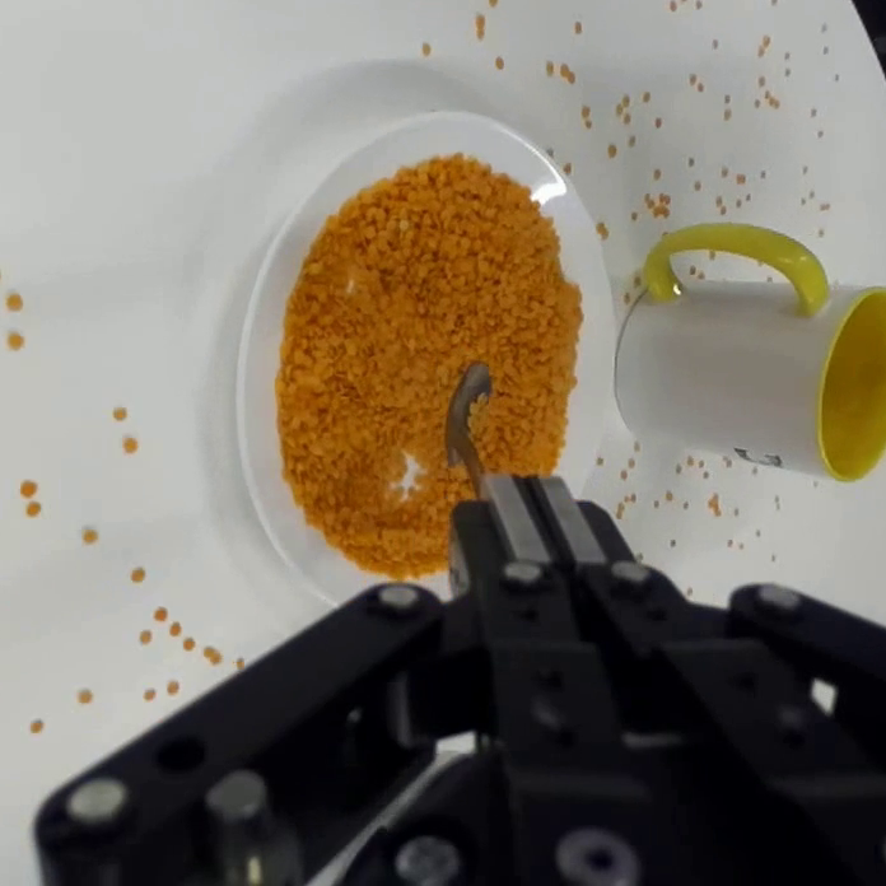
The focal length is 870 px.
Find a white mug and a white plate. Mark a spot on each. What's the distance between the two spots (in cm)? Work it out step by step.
White mug: at (759, 372), depth ≈ 35.2 cm
White plate: at (443, 133), depth ≈ 30.4 cm
Difference in the image plane ≈ 15.5 cm
Depth difference = 35.2 - 30.4 = 4.8 cm
Distance = √(difference in the image plane² + depth difference²) = √(15.5² + 4.8²) = 16.2 cm
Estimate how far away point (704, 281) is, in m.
0.403
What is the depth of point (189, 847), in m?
0.086
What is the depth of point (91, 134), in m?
0.243
